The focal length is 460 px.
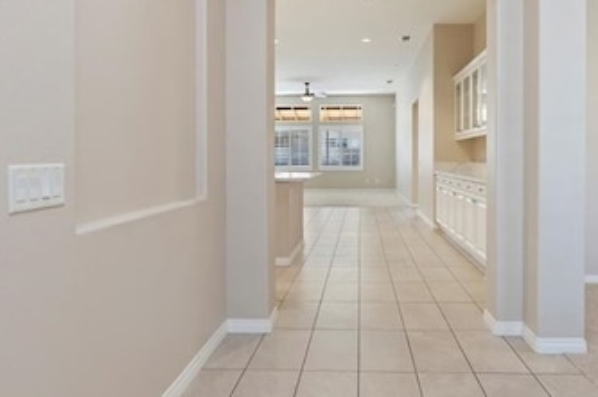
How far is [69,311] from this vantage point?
1523 millimetres

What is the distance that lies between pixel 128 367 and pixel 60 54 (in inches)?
45.9

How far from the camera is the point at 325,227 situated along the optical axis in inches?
298

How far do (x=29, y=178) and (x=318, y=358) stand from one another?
6.29 ft

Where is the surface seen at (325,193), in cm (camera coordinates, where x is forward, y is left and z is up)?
(1374, -89, 21)

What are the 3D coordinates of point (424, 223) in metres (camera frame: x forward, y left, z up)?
(7.82, -2.20, -0.41)

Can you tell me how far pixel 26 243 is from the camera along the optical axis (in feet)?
4.37

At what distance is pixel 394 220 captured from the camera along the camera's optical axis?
834 centimetres

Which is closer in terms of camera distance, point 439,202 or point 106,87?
point 106,87

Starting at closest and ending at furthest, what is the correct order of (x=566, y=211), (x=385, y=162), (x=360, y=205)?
(x=566, y=211) < (x=360, y=205) < (x=385, y=162)

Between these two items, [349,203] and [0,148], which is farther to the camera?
[349,203]

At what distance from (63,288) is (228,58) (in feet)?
6.38

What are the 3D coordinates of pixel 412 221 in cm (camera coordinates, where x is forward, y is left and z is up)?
(811, -206, -39)

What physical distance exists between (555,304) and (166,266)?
2211 mm

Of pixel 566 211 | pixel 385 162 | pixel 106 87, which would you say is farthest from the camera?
pixel 385 162

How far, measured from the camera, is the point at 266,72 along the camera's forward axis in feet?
9.94

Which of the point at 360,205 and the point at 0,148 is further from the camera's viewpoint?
the point at 360,205

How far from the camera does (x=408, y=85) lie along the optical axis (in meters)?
10.4

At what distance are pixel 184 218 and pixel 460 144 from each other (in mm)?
5471

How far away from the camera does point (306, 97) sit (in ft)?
39.9

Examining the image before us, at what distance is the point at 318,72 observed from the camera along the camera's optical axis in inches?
409

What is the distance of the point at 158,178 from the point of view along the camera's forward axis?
222cm

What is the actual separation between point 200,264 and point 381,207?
794cm
